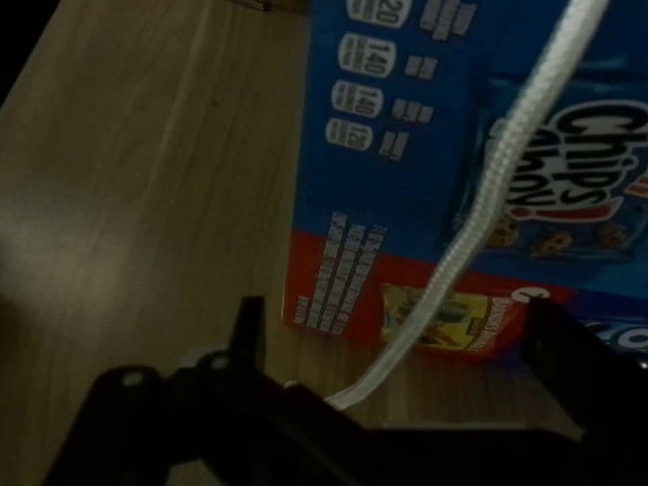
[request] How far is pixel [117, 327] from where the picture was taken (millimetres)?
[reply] About 282 millimeters.
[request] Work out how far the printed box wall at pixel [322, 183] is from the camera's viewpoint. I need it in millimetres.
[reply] About 166 millimeters.
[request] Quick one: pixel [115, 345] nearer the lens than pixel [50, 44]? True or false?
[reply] True.
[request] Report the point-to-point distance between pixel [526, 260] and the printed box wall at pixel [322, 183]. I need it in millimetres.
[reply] About 82 millimeters.
